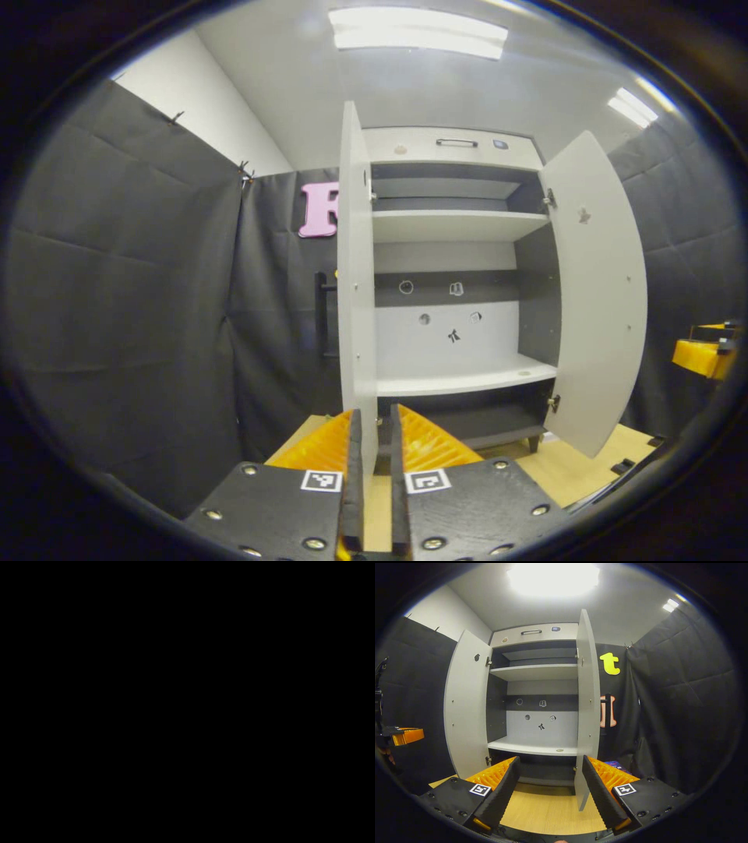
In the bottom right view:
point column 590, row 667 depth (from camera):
308 mm.
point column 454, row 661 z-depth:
334 mm.
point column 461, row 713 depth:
397 mm.
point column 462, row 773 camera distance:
327 mm.
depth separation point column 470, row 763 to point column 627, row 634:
811 mm.
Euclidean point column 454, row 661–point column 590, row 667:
503 mm.
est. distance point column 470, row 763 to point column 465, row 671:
476 mm.
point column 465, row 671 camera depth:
411 mm.
